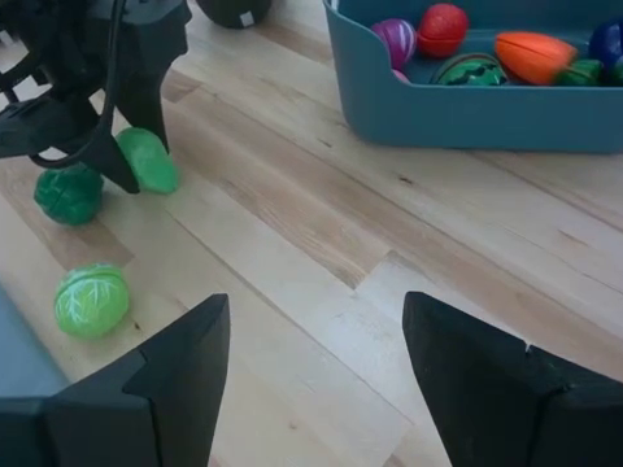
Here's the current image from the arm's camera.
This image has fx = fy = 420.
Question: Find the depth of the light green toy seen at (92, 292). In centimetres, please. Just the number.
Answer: 27.2

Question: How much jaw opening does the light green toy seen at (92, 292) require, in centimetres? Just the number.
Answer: 4.5

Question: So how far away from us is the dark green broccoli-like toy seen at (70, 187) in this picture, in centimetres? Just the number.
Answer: 32.8

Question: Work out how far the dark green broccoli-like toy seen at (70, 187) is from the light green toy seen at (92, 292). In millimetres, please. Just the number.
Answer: 103

